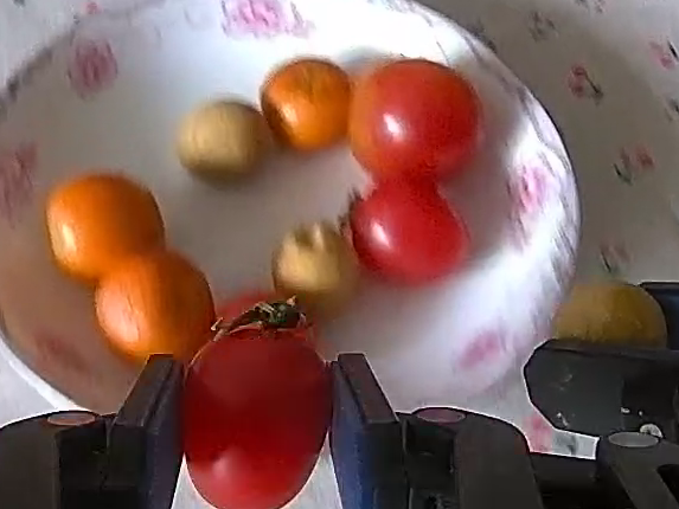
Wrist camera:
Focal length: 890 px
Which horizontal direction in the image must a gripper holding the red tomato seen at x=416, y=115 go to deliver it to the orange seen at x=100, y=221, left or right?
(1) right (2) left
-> 2
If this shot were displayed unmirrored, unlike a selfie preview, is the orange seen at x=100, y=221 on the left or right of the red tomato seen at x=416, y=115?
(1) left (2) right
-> 1
